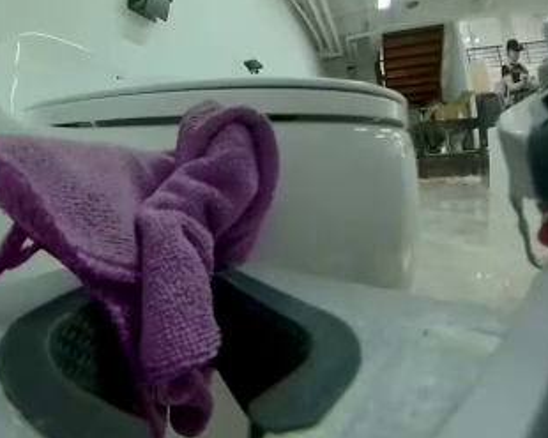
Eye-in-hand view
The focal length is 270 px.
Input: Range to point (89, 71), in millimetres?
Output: Point (89, 71) sits about 369 millimetres away.
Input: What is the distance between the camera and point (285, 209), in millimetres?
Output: Around 142 millimetres.
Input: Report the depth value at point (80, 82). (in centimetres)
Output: 34.9 centimetres, roughly.
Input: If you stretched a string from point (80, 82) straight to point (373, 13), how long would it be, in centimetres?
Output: About 499.8 centimetres.
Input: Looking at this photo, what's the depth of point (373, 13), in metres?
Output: It's 3.710 metres away.
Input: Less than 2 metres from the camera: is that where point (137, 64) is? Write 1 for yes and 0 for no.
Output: 1
